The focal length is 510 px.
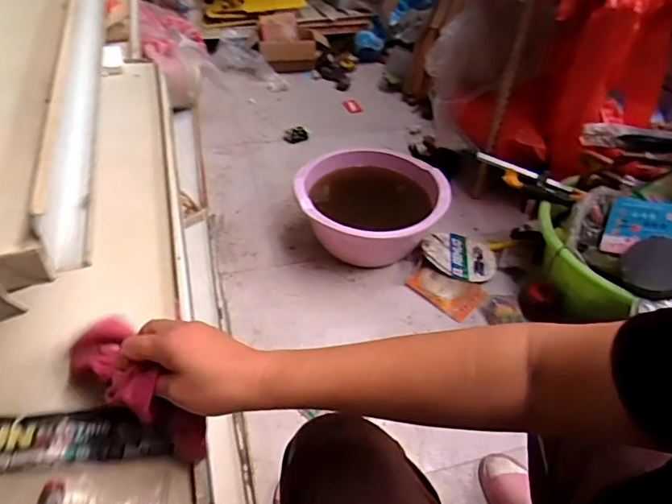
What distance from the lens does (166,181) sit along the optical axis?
788mm

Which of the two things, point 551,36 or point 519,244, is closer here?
point 551,36

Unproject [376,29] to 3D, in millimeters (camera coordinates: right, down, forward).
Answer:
(176, -962, 2208)

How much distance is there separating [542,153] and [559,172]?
11.4 cm

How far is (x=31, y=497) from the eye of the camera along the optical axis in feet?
1.428

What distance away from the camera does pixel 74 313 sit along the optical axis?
56.2 cm

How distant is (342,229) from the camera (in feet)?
3.929

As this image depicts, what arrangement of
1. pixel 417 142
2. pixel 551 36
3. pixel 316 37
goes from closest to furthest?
pixel 551 36 < pixel 417 142 < pixel 316 37

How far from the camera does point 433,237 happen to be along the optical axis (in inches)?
53.70

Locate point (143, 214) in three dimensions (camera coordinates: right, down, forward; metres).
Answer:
(-0.264, -0.051, 0.699)

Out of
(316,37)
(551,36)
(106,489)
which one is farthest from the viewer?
(316,37)

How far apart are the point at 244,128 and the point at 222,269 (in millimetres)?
633

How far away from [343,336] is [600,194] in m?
0.672

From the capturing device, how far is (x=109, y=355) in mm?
472

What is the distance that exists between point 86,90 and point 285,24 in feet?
6.218

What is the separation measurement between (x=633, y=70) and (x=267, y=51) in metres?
1.287

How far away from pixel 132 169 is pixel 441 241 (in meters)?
0.845

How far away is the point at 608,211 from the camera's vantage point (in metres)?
1.142

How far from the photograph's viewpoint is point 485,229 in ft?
4.982

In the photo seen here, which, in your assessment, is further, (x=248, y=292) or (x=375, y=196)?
(x=375, y=196)

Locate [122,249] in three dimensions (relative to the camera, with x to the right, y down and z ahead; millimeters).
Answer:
(-265, -2, 633)

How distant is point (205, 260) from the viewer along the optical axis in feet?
3.901

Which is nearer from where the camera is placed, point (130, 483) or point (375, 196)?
point (130, 483)
